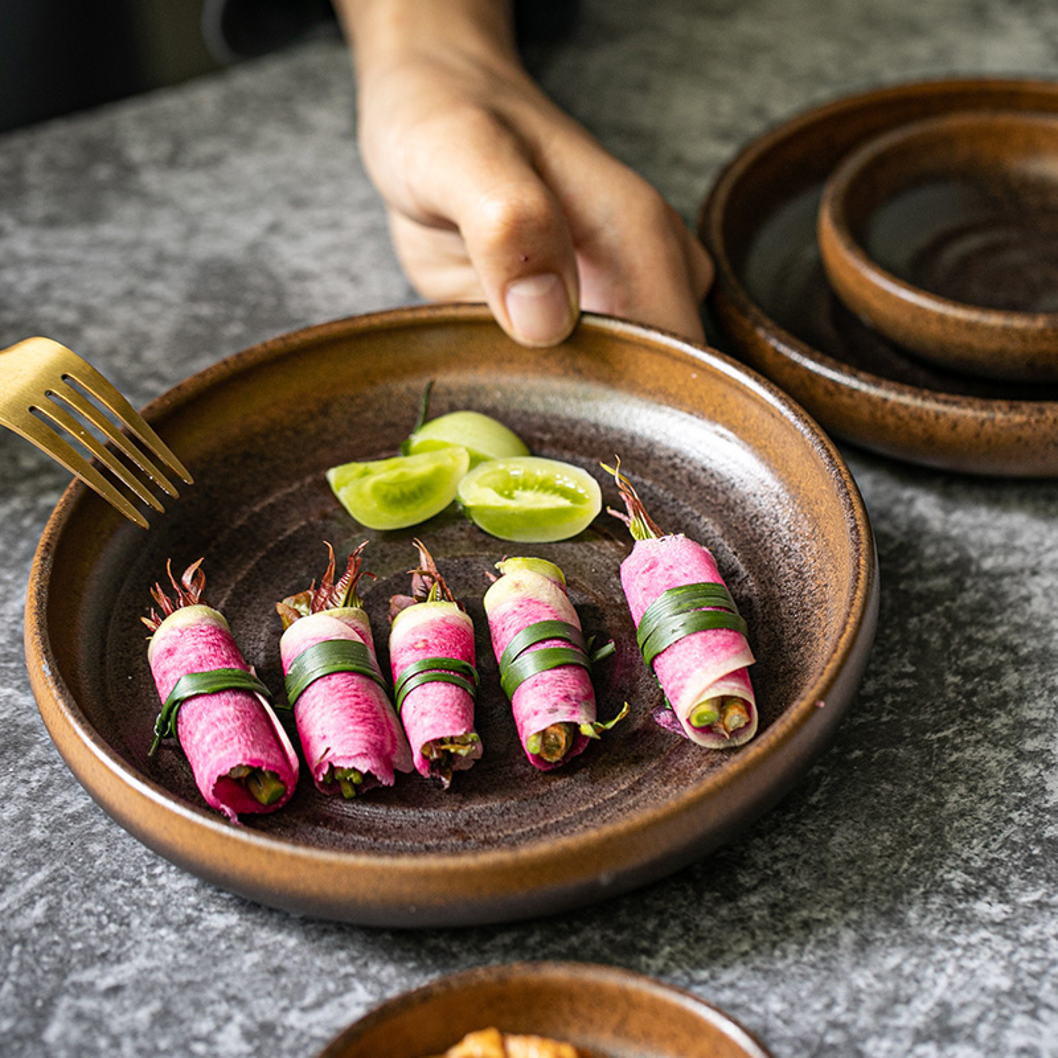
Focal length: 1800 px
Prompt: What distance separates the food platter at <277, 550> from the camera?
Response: 46.4 centimeters

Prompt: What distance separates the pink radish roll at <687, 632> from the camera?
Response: 40.4 centimeters

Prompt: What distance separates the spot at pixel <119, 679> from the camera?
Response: 42.4 centimeters

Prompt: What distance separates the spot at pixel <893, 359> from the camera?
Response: 51.9 centimeters

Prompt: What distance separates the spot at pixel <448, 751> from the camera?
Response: 39.8 centimeters

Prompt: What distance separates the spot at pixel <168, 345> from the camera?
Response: 56.1 centimeters

